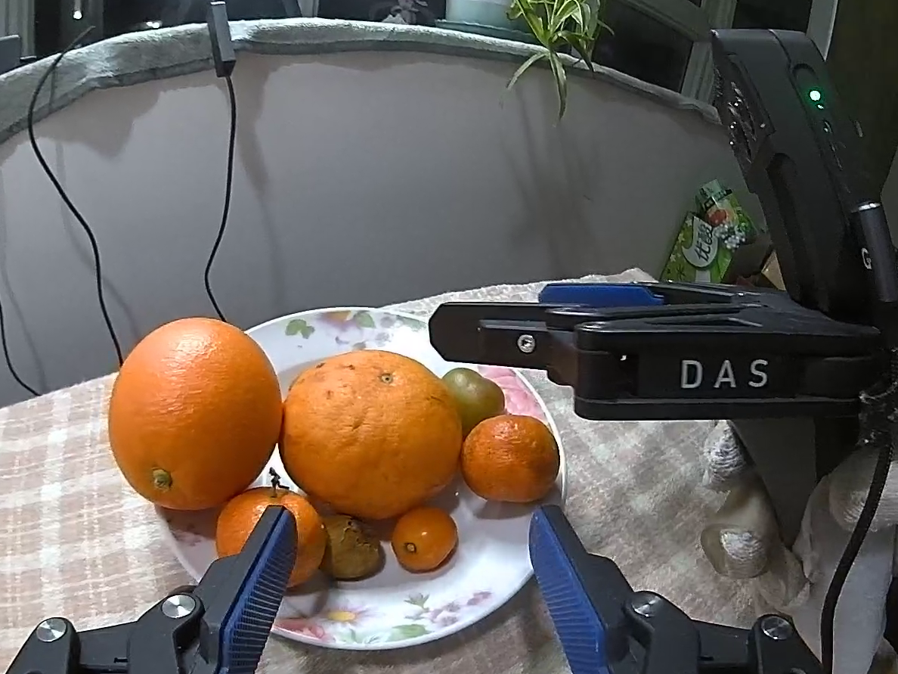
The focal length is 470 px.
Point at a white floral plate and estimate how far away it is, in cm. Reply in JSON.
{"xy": [391, 618], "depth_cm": 14.5}
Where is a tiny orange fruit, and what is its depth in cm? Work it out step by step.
Location: (424, 536)
Opposite edges: (392, 550), (457, 529)
Size in the image = sqrt((457 - 392)**2 + (550 - 529)**2) = 68 px
Real size ~ 2.6 cm
Depth = focal length * real size / size in the image = 470 * 2.6 / 68 = 18.0 cm
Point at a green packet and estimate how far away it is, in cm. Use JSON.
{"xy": [710, 240], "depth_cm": 64.9}
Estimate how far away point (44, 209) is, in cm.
28.7
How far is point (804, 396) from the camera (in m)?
0.078
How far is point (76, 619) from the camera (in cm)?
14.1
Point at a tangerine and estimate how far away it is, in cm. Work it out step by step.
Location: (509, 448)
Opposite edges: (460, 453), (560, 461)
Size in the image = sqrt((560 - 460)**2 + (461 - 453)**2) = 100 px
Real size ~ 3.8 cm
Depth = focal length * real size / size in the image = 470 * 3.8 / 100 = 17.9 cm
